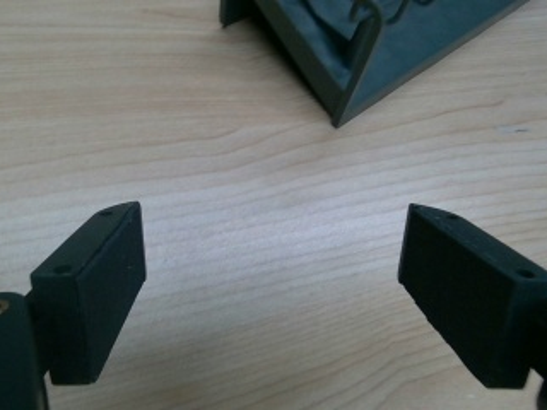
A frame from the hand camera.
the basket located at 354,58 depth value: 0.17 m.
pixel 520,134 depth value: 0.21 m.
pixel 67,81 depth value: 0.17 m.
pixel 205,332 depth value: 0.13 m.
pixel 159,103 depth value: 0.18 m.
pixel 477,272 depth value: 0.08 m.
